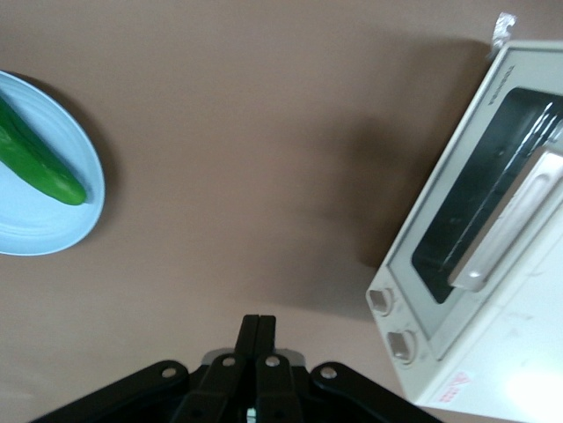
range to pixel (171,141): 405mm
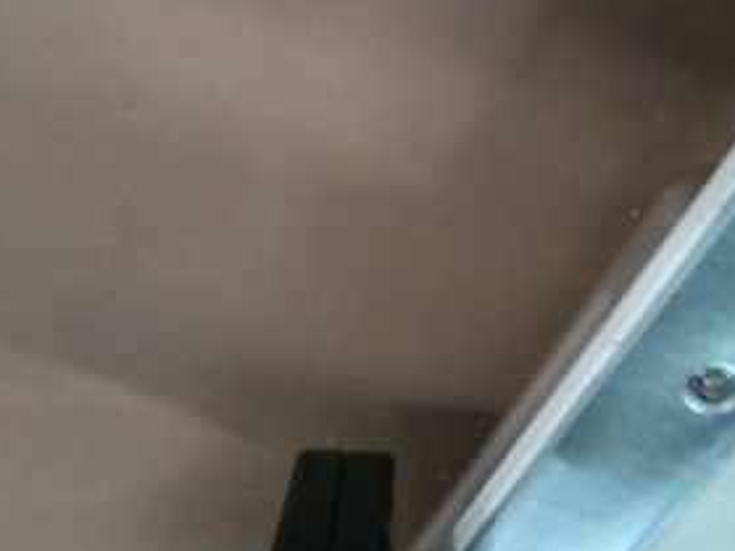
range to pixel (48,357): 180mm
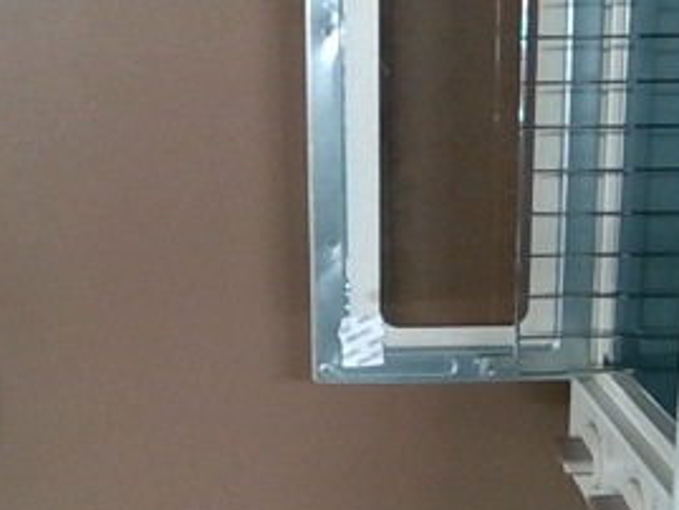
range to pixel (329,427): 624mm
